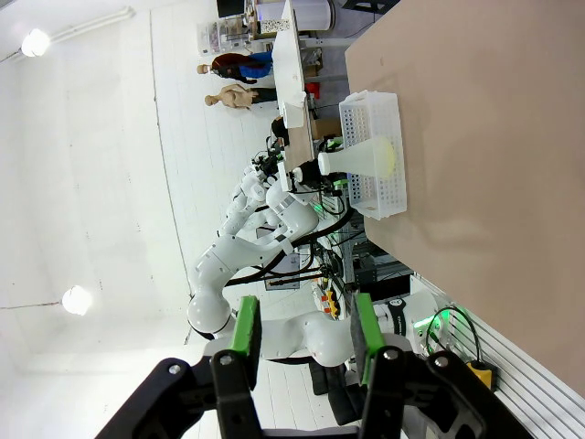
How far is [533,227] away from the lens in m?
0.355

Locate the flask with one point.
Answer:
(352, 160)

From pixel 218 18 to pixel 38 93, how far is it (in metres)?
3.111

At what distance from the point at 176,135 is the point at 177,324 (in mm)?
2871

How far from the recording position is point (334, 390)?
2.612m

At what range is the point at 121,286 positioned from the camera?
15.438 ft

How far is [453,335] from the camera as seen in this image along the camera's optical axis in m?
0.802

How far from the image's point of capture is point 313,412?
113.47 inches

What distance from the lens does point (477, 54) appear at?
0.389m

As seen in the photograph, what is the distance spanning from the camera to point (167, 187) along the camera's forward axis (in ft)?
14.944

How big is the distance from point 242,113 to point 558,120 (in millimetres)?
4695

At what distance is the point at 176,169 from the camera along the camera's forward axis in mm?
4530

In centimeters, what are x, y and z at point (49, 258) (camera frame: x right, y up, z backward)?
(-401.4, -54.4, -437.1)

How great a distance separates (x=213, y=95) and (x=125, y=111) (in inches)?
52.38

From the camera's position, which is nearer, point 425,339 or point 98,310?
point 425,339

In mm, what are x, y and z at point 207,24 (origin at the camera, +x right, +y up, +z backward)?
(-1247, 2890, -4050)

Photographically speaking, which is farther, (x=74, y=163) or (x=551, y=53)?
(x=74, y=163)

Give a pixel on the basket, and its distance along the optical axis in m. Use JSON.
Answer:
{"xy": [380, 196], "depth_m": 0.702}

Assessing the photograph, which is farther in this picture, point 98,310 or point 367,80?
point 98,310
